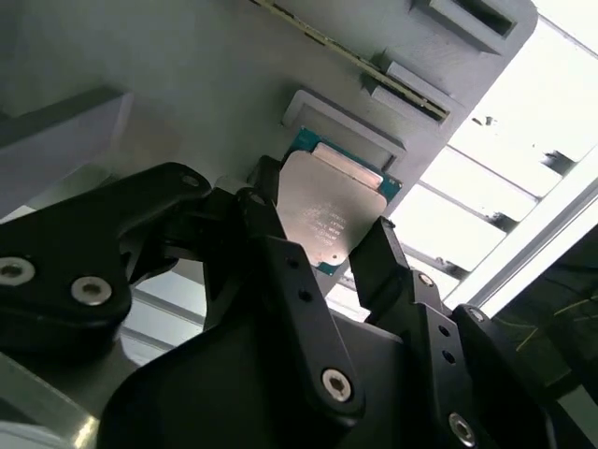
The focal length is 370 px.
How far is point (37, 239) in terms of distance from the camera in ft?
0.21

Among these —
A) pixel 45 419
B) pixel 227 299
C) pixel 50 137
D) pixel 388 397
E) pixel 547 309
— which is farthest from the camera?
pixel 547 309

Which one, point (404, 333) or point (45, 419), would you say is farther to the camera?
point (404, 333)

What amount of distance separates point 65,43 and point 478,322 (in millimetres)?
200

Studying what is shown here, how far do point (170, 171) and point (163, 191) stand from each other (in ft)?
0.04

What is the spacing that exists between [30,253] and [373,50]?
5.78 inches

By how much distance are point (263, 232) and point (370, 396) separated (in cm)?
4.5

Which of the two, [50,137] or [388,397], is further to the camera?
[50,137]

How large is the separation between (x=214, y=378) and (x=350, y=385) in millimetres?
23

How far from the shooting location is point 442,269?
0.734 feet

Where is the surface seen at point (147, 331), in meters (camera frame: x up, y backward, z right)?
(-0.078, -0.264, -0.108)

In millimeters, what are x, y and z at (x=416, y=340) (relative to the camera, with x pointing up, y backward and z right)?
(-29, -90, 29)

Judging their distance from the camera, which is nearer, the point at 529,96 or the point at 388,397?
the point at 388,397

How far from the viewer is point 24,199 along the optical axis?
128 mm

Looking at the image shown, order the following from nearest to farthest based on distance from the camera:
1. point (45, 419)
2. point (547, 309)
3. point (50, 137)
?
1. point (45, 419)
2. point (50, 137)
3. point (547, 309)

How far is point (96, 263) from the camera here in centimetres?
6.6

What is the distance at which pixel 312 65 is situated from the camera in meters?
0.16

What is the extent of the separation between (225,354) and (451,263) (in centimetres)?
18.7

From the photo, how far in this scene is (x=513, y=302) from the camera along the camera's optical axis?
1.24 m

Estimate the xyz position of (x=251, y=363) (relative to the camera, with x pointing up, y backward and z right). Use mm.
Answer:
(-26, -68, -8)

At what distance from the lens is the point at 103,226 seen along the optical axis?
2.94 inches

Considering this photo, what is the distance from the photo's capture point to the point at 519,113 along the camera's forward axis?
0.574ft

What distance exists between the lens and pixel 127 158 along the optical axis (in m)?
0.19
